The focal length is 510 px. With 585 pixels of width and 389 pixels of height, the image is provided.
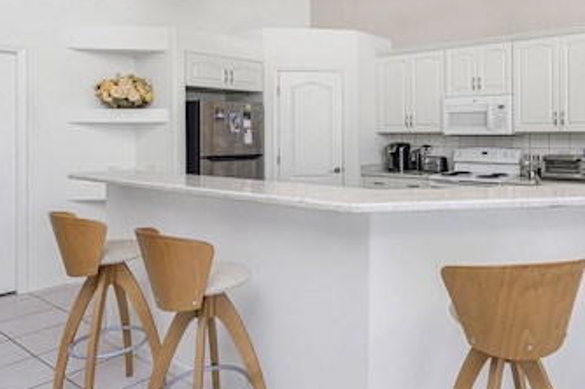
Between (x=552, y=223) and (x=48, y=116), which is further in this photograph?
(x=48, y=116)

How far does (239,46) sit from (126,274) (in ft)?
9.15

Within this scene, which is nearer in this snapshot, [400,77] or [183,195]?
[183,195]

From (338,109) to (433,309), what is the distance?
3.37 meters

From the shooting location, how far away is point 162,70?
4502 millimetres

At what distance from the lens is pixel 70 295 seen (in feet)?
14.6

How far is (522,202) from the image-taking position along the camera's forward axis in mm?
1648

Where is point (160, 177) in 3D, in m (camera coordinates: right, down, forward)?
(-0.67, -0.10, 2.89)

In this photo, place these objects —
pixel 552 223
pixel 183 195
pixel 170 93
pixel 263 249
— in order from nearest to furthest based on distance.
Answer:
pixel 552 223, pixel 263 249, pixel 183 195, pixel 170 93

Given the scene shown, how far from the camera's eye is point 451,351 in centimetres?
197

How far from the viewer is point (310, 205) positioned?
5.91ft

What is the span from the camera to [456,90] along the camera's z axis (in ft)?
14.8

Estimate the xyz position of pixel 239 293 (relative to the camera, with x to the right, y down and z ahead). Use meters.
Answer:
(-0.22, 0.43, 2.47)

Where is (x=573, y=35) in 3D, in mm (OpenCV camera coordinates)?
(2270, -1273, 3721)

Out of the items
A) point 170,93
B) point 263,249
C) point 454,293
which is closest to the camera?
point 454,293

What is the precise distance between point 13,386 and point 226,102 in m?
2.49

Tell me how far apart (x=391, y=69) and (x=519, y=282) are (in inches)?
157

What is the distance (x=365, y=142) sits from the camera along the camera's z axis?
17.1ft

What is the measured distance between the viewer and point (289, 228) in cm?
220

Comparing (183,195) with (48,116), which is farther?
(48,116)

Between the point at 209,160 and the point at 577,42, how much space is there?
3.19m

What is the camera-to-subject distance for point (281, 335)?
7.52 ft

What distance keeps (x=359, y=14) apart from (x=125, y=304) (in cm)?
395
